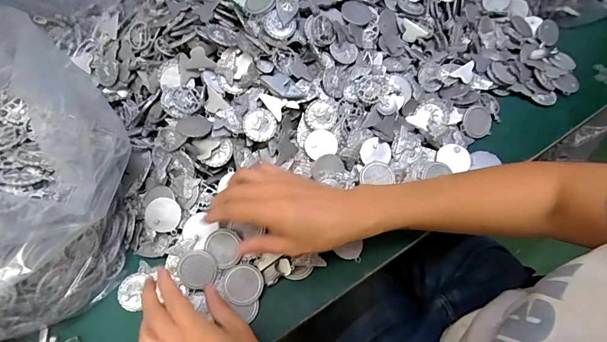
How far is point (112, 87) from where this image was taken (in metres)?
0.462

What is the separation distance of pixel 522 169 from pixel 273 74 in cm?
27.8

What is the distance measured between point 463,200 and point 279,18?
0.282m

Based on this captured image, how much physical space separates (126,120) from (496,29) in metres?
0.530

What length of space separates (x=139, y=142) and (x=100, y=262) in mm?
152

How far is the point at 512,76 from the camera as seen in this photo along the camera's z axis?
489 mm

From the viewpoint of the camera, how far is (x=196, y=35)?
404mm

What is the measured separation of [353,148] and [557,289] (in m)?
0.232

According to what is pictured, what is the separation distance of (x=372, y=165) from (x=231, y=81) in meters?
0.190

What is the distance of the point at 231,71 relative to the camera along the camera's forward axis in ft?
1.348

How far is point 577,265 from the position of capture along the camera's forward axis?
0.836 feet

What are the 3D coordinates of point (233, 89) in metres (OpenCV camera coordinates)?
(-0.082, -0.095, 0.417)

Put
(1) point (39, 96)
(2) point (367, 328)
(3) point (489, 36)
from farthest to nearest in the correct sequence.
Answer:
(3) point (489, 36) → (2) point (367, 328) → (1) point (39, 96)

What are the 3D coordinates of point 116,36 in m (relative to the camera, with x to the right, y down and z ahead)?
(-0.244, -0.175, 0.466)

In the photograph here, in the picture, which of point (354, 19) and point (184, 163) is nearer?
point (184, 163)

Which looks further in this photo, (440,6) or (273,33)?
(440,6)

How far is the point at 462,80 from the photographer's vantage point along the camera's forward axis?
1.569ft

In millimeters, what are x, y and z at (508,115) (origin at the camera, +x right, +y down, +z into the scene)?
(274, -74, 478)

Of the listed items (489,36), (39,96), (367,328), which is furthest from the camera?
(489,36)

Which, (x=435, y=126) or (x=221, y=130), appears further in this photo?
(x=435, y=126)

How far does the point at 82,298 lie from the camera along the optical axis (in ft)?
1.155

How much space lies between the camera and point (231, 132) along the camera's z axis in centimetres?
40.0

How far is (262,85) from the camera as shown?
1.355 feet
